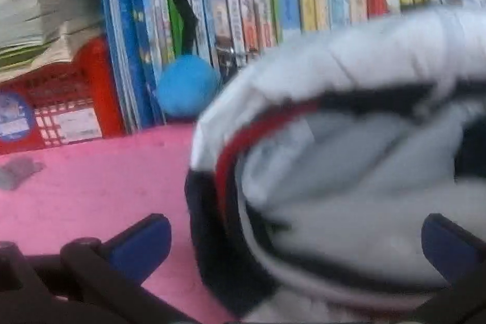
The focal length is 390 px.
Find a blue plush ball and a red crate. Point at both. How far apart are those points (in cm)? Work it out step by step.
Blue plush ball: pixel (189, 83), depth ~ 42.1 cm
Red crate: pixel (42, 97), depth ~ 42.3 cm
Gap across the image ~ 20.9 cm
Depth gap = 42.3 - 42.1 = 0.2 cm
Distance = sqrt(gap across the image**2 + depth gap**2) = sqrt(20.9**2 + 0.2**2) = 20.9 cm
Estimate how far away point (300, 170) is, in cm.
19.1
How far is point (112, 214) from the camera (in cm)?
32.7
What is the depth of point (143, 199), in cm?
34.8
